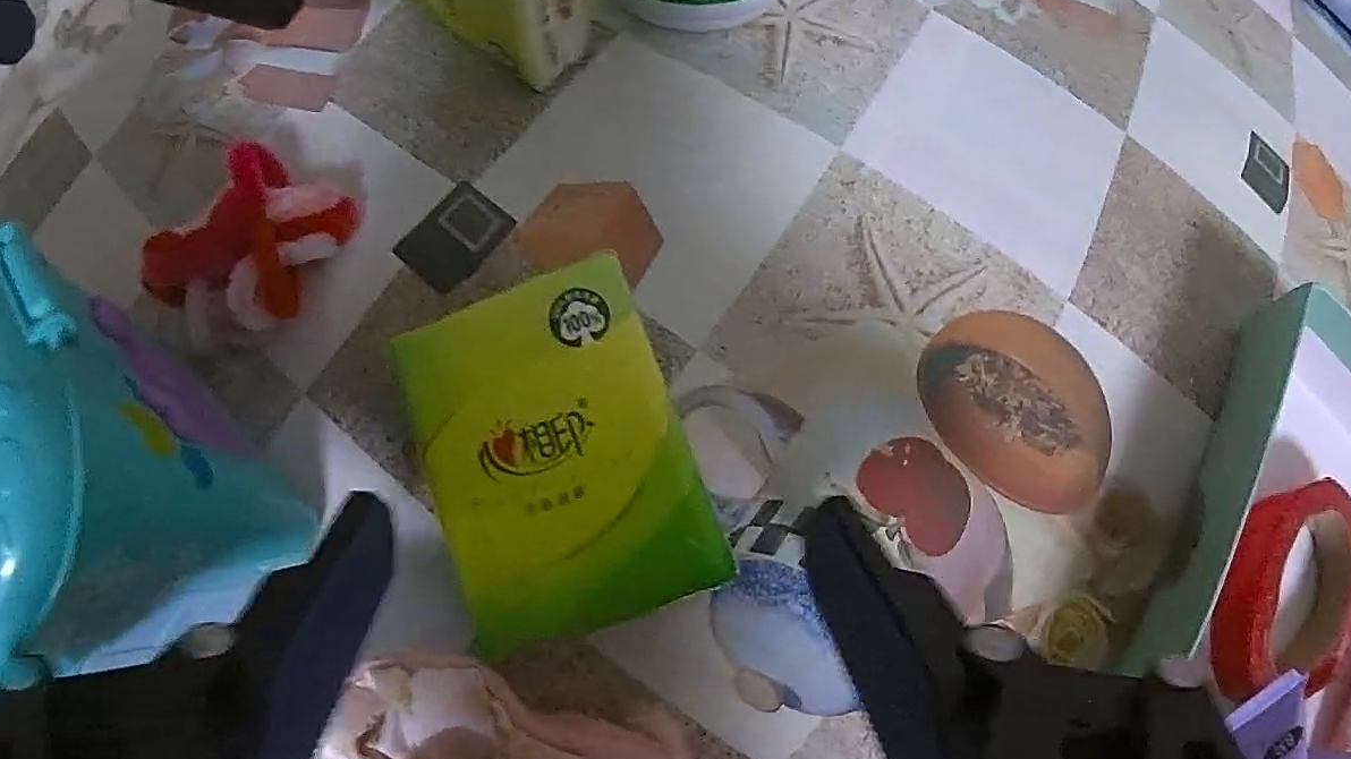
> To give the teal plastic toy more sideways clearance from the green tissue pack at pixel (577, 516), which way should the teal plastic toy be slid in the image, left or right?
Left.
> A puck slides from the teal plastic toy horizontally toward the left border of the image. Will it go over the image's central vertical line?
No.
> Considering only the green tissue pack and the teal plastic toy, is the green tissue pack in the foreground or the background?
The background.
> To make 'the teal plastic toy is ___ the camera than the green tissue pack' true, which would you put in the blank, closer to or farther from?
Closer to.
